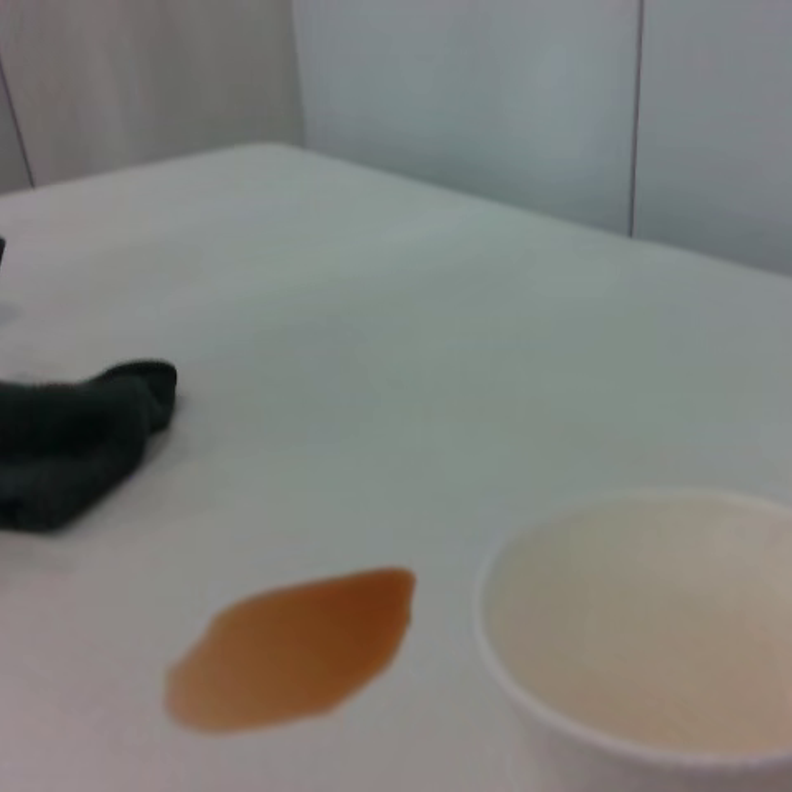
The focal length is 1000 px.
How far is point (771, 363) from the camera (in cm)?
44.5
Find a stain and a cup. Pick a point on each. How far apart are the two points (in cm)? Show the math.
Stain: pixel (289, 652), depth ~ 28.6 cm
Cup: pixel (682, 639), depth ~ 27.0 cm
Offset across the image ~ 10.9 cm
Depth offset = 28.6 - 27.0 = 1.6 cm
Straight-line distance = sqrt(offset across the image**2 + depth offset**2) = sqrt(10.9**2 + 1.6**2) = 11.0 cm
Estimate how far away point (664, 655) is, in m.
0.27
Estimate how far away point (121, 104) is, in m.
1.37
